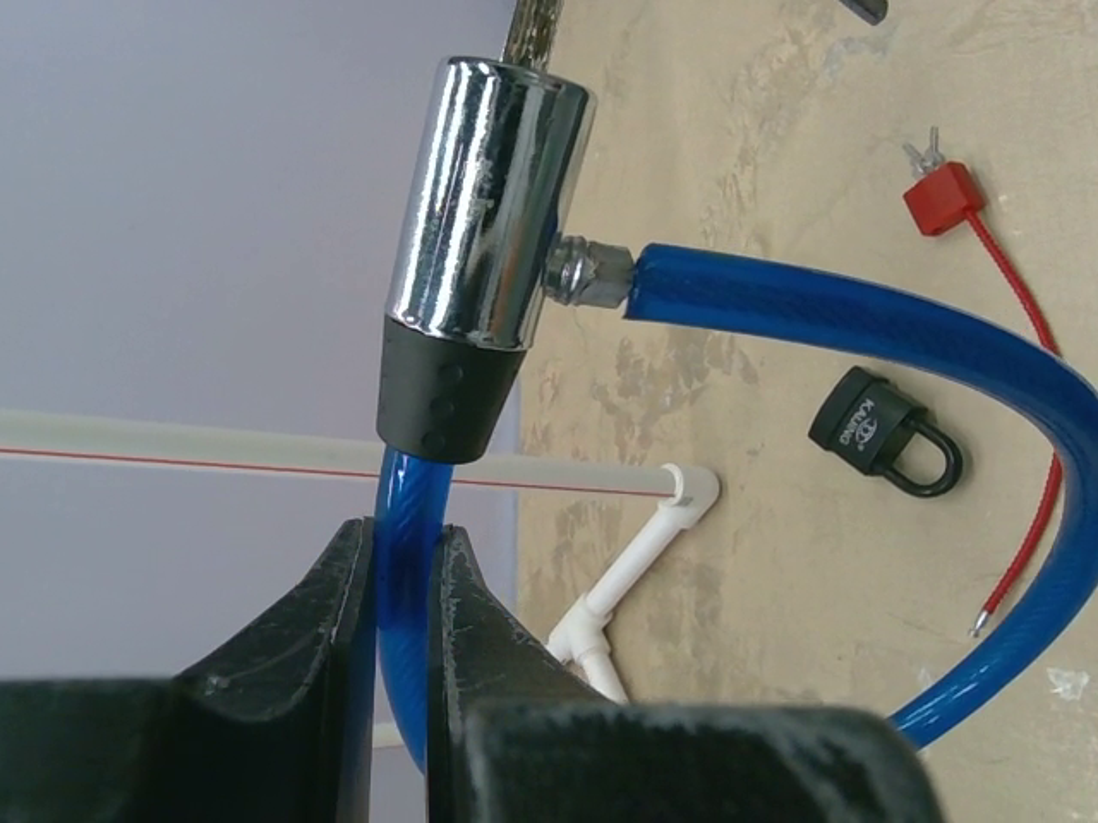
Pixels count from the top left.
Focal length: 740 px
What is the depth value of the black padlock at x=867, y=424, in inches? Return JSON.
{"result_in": 17.9}
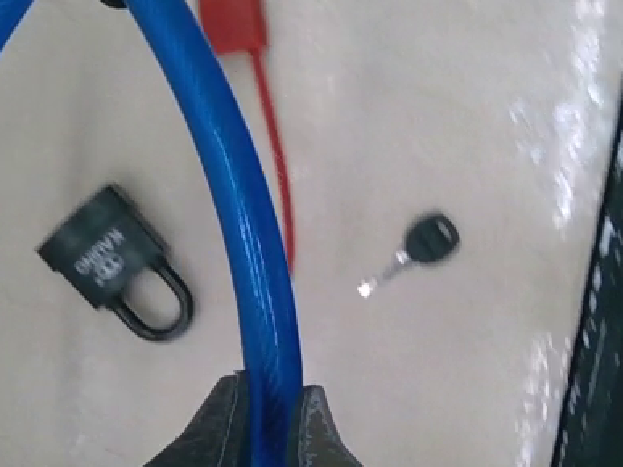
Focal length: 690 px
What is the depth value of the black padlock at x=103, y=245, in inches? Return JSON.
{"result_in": 14.7}
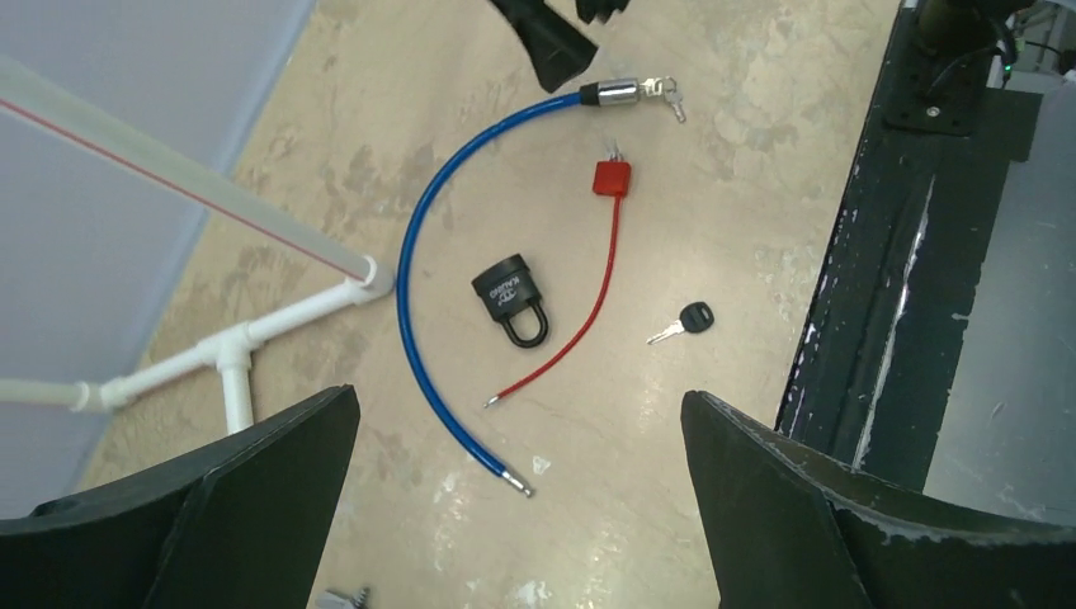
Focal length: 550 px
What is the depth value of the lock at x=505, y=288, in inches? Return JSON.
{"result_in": 20.7}
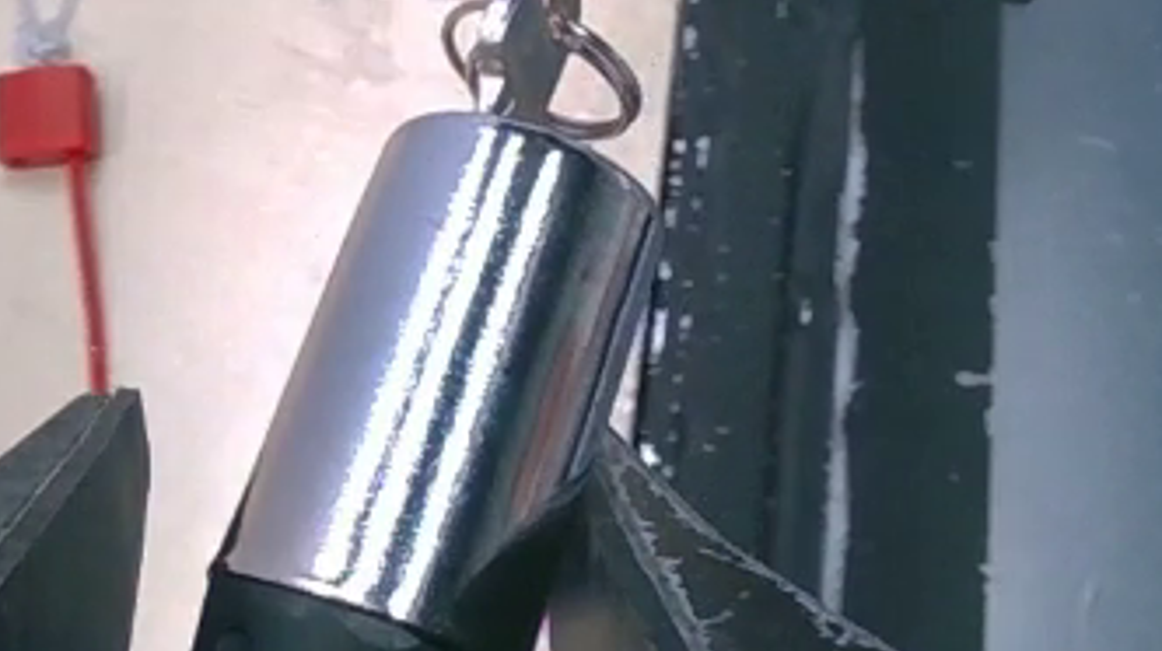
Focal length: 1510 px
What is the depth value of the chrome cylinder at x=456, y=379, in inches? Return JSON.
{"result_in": 4.2}
